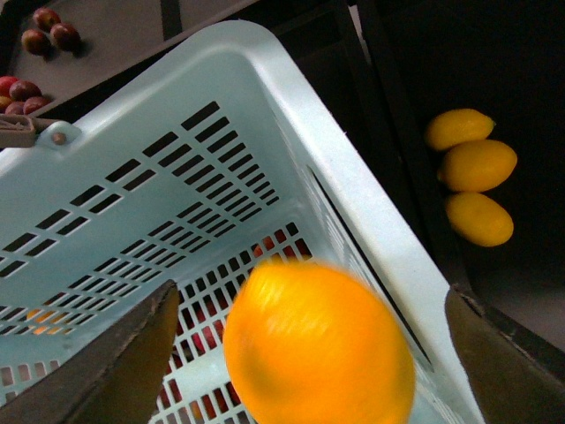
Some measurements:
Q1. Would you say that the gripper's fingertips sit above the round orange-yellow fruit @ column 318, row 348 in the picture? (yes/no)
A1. Yes

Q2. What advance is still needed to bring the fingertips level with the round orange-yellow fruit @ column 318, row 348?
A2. 1.1 cm

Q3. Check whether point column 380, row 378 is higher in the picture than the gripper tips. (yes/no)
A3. No

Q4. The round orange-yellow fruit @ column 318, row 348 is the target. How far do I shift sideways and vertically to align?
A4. Right 0.5 cm, then down 3.6 cm

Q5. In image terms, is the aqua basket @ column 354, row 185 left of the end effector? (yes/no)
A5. No

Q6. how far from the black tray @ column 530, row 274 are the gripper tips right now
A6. 41.2 cm

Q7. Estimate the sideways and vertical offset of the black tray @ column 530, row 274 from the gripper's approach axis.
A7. Right 27.7 cm, then down 18.9 cm

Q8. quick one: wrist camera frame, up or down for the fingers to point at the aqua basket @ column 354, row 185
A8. Up

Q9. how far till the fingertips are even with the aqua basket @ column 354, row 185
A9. 4.9 cm

